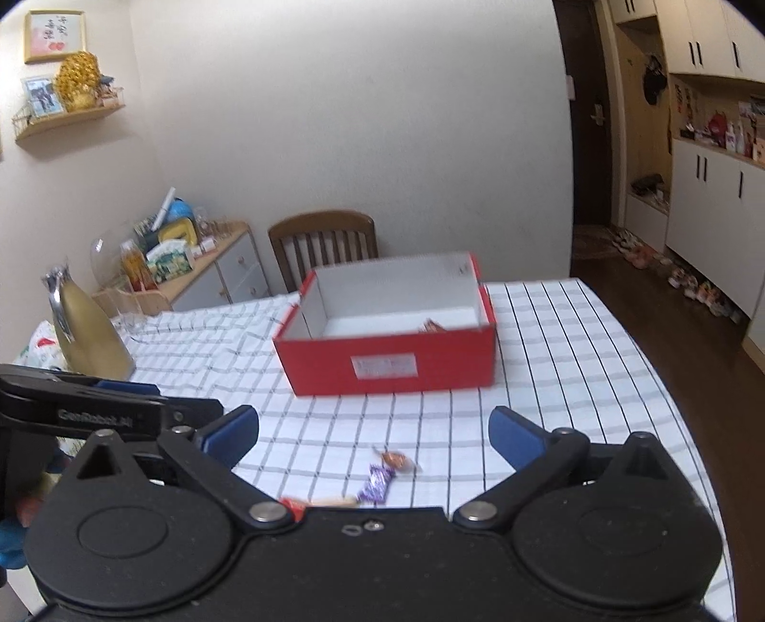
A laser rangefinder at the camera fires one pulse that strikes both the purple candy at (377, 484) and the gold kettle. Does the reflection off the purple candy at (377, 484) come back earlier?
yes

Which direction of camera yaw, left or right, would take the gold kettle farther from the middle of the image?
right

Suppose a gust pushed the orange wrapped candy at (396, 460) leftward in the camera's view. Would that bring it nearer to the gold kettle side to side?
yes

